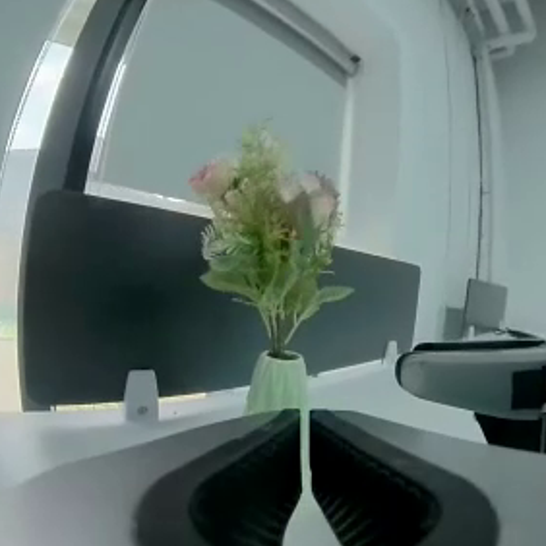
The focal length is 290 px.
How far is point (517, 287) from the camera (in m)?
1.579
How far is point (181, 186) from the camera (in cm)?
57.5
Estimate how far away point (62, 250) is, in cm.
25.1
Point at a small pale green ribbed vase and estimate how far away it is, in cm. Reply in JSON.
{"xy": [279, 380], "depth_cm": 22.2}
